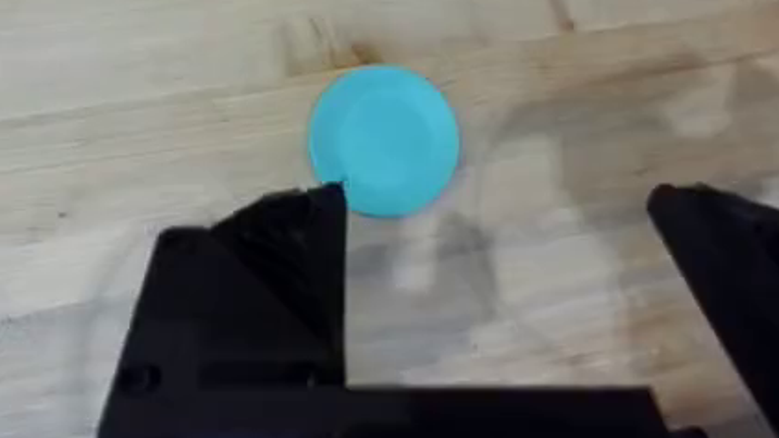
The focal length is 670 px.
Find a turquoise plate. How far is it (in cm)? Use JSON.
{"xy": [385, 139], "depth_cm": 51.2}
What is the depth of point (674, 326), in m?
0.524
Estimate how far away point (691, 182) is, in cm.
54.2
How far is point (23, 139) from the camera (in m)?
0.486
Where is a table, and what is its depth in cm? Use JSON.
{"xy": [37, 32], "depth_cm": 49.8}
